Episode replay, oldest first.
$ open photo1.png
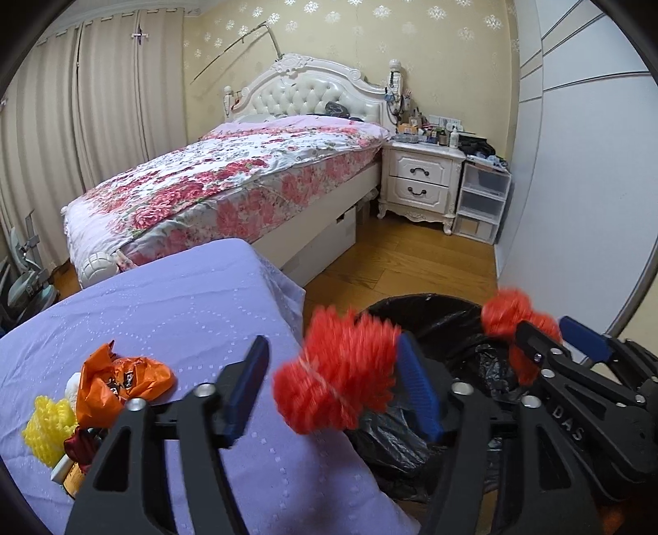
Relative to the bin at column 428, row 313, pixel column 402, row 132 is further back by 122.5 centimetres.
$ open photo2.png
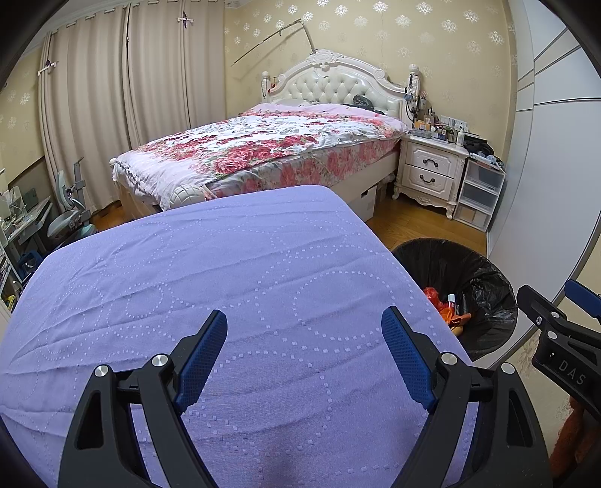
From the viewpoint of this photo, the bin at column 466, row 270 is 40.7 centimetres away.
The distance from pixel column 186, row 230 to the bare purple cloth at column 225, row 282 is 15.3 centimetres.
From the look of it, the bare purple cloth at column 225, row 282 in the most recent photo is 25.1 centimetres from the camera.
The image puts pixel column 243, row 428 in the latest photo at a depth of 12.9 centimetres.
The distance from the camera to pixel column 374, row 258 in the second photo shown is 27.0 centimetres.
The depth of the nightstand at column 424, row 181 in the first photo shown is 145.0 centimetres.
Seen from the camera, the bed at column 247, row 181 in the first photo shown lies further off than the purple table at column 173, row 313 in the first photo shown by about 44.6 centimetres.
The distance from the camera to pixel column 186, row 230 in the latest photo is 34.2 centimetres.
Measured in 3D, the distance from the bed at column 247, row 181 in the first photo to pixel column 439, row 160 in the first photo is 120.4 centimetres.
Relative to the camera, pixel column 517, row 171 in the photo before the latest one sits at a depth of 110.2 centimetres.
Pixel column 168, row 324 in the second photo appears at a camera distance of 20.1 centimetres.
